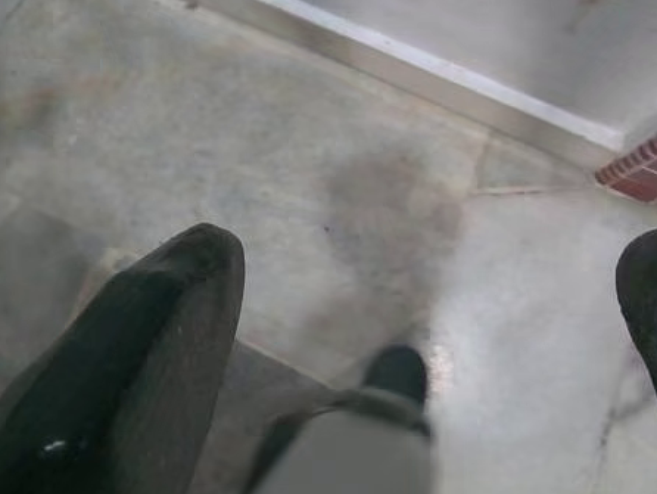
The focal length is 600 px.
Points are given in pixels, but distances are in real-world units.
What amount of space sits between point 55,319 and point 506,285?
0.50 metres

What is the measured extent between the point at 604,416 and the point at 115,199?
589 millimetres

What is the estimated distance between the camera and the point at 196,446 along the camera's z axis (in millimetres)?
88

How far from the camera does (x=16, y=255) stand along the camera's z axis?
71.4cm

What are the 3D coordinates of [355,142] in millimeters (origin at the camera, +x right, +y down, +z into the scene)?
(31, -119, 675)

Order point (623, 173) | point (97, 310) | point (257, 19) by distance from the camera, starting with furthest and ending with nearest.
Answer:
point (257, 19), point (623, 173), point (97, 310)

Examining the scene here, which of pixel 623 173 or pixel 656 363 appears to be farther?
pixel 623 173

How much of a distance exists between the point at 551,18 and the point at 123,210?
1.656 ft

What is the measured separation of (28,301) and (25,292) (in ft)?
0.04

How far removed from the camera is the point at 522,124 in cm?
60.4

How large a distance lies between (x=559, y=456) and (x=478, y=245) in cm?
23.6

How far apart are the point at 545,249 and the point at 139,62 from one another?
516 millimetres

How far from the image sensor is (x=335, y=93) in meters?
0.68

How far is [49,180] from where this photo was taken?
71.7 cm

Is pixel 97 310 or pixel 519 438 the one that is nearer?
pixel 97 310

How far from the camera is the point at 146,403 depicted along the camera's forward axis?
0.07 m

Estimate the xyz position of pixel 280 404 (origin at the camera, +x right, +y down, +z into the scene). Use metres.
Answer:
(-0.050, 0.170, 0.661)

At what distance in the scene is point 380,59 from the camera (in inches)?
24.30

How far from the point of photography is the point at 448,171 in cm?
65.9

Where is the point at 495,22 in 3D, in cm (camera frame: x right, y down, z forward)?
(13.3, -17.9, 46.0)

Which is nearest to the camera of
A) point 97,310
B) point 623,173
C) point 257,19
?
point 97,310

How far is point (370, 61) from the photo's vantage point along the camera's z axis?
2.083 feet
